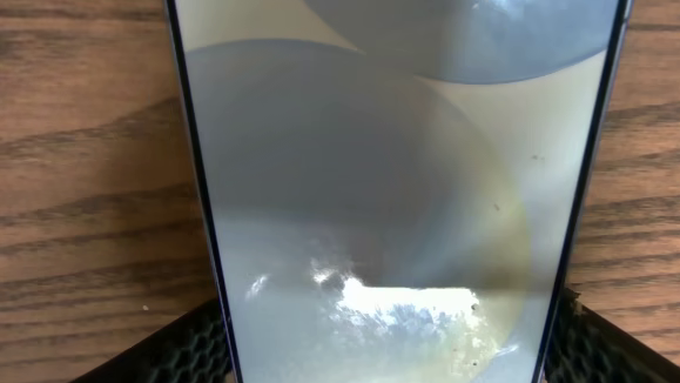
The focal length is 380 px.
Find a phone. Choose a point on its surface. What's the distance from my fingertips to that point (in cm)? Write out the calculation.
Where the fingertips would meet: pixel (373, 319), depth ≈ 9.5 cm
Phone: pixel (395, 91), depth ≈ 6.7 cm
Ahead = object depth − fingertip depth = 6.7 − 9.5 = -2.8 cm
Right of the fingertips ≈ 0.4 cm
Down from the fingertips ≈ -5.0 cm
Total distance = √(ahead² + right² + down²) = √((-2.8)² + 0.4² + (-5.0)²) = 5.7 cm
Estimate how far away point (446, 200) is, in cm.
7.5
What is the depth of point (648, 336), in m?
0.098
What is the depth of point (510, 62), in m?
0.065
